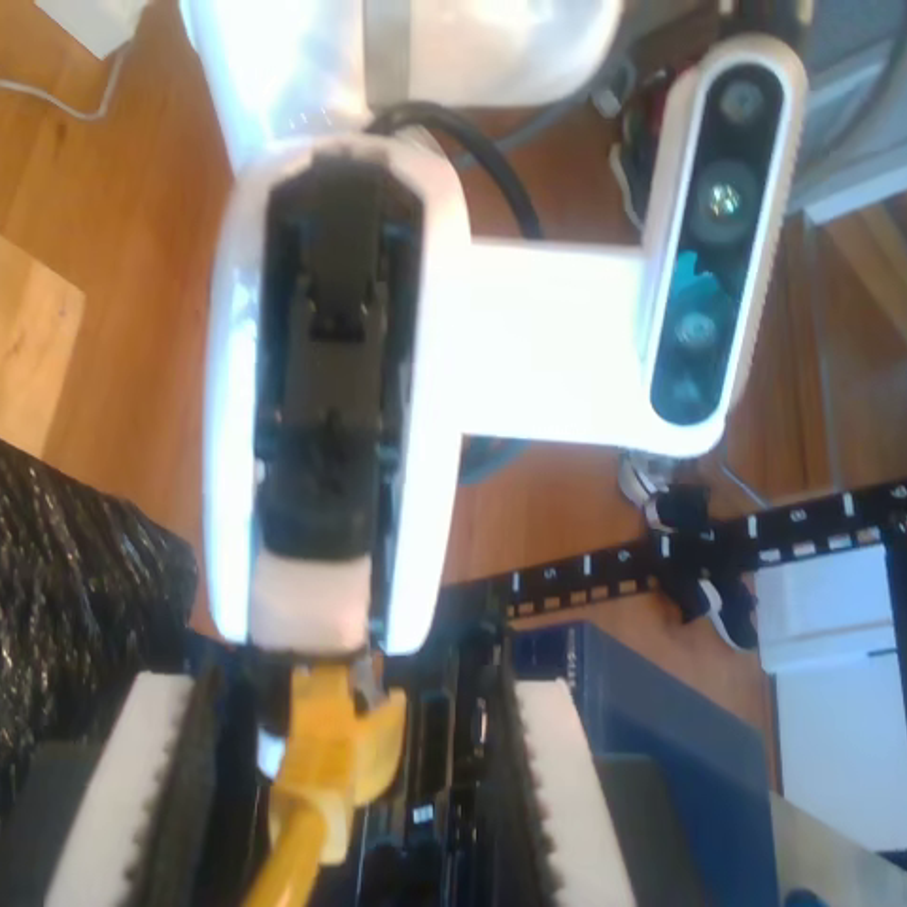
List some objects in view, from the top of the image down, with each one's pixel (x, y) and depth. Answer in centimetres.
white box: [828, 611], 304.7 cm
dark blue box: [713, 764], 64.1 cm

